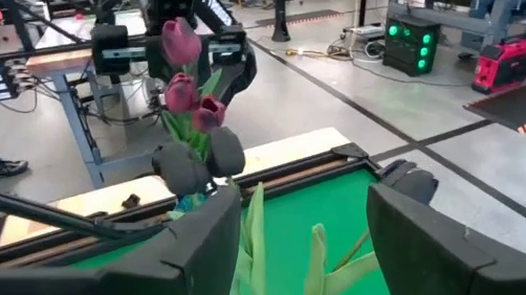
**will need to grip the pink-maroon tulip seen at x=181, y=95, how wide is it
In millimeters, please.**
about 31 mm

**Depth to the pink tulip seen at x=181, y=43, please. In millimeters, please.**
about 376 mm

